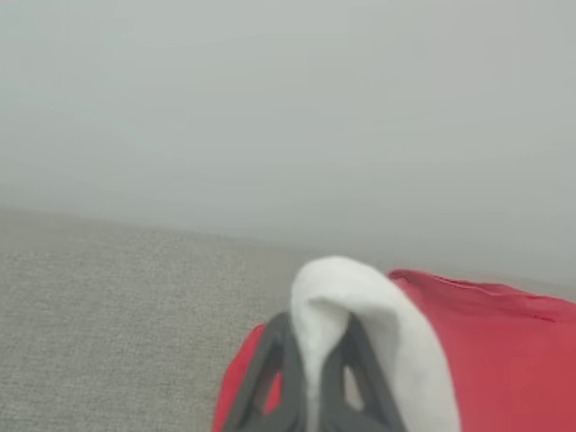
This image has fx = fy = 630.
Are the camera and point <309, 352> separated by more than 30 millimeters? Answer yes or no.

yes

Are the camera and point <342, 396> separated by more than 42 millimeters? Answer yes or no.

yes

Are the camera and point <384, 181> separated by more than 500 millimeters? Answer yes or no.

yes

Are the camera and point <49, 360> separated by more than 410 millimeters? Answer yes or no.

no

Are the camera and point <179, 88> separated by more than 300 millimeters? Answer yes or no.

yes

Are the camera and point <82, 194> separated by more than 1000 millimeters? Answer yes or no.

no

